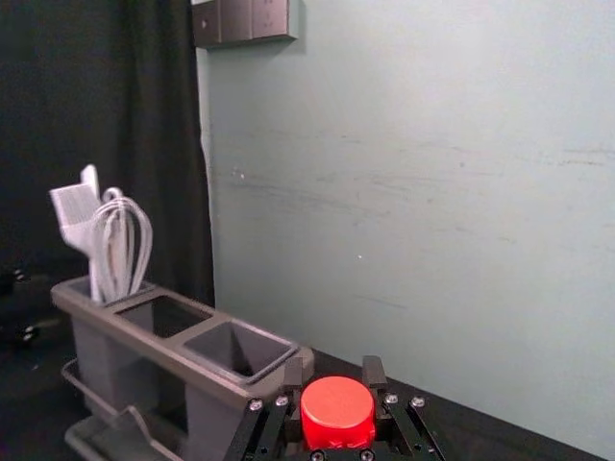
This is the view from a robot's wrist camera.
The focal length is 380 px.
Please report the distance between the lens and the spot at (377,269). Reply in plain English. Depth: 79.1 cm.
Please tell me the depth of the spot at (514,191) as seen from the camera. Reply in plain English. Roughly 62.4 cm from the viewpoint.
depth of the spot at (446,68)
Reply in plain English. 63.6 cm, roughly.
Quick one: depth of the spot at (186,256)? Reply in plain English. 97.5 cm or so.
